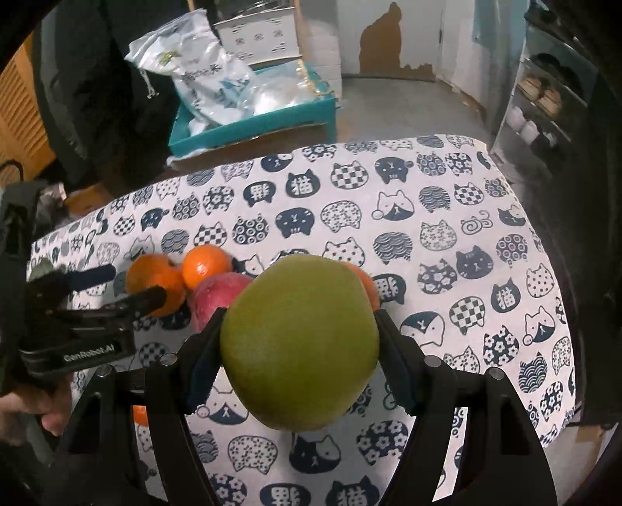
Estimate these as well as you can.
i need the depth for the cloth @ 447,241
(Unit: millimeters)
The cloth @ 447,241 sits about 213 millimeters away.

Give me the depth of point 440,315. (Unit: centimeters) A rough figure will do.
It's 18 centimeters away.

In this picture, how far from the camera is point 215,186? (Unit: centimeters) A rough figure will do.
Close to 27 centimeters.

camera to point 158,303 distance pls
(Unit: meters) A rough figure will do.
Close to 0.16 meters.

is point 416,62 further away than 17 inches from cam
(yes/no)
Yes.

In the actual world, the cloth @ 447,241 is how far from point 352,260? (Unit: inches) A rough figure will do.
Straight line: 4 inches.

